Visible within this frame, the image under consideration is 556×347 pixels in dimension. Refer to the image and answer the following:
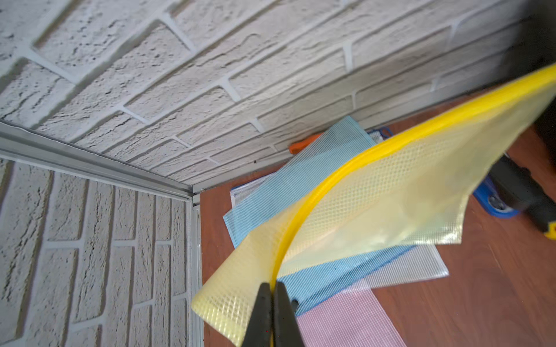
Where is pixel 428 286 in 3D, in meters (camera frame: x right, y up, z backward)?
(0.231, -0.156, -0.291)

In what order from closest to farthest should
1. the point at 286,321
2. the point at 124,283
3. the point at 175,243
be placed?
the point at 286,321 → the point at 124,283 → the point at 175,243

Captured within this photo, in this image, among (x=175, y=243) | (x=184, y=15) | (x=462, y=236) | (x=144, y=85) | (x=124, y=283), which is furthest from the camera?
(x=175, y=243)

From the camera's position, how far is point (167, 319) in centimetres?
41.0

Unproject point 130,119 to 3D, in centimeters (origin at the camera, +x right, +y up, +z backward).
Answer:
(-22.7, 8.3, -30.7)

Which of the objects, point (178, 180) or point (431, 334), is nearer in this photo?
point (431, 334)

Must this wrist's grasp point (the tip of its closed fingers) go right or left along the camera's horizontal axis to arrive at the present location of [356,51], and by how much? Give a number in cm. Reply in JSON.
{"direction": "right", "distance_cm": 11.2}

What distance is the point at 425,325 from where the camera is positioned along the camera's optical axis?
11.11 inches

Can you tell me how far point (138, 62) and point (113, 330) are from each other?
0.403 meters

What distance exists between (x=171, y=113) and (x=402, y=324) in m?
0.468

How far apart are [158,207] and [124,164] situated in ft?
0.389

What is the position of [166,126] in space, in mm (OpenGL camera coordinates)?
(-186, 79, -333)

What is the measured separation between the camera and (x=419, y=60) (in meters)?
0.295

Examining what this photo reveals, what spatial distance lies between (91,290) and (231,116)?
1.168ft

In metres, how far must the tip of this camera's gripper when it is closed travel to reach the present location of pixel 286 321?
0.028

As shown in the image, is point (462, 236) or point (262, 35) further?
point (462, 236)

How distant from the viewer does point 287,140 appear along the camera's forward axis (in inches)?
16.84

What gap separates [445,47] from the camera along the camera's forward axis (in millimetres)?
283

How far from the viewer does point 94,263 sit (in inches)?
13.07

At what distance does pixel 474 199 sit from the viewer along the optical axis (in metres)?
0.293

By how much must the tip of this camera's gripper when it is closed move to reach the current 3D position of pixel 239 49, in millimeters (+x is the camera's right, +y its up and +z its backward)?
(-43, 194, -141)

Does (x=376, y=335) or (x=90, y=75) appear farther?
(x=376, y=335)

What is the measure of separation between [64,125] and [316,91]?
0.391 metres

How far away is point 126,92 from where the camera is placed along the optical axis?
0.261 meters

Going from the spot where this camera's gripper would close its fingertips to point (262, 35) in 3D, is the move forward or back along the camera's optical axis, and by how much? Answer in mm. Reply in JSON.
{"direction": "forward", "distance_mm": 131}

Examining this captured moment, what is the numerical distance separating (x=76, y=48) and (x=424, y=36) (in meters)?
0.417

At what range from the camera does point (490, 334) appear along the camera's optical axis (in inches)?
9.99
